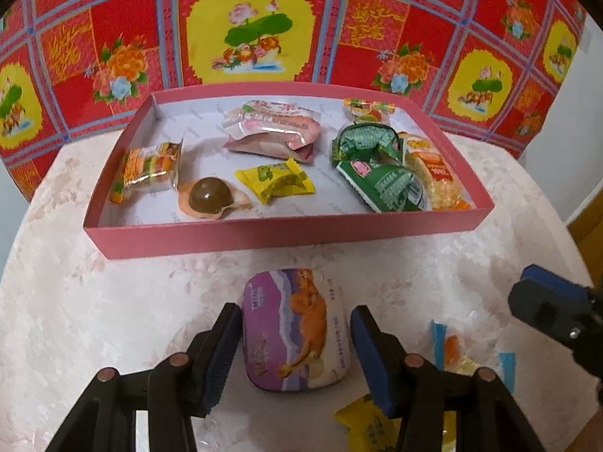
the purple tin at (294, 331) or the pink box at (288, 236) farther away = pink box
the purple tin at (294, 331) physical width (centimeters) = 4.8
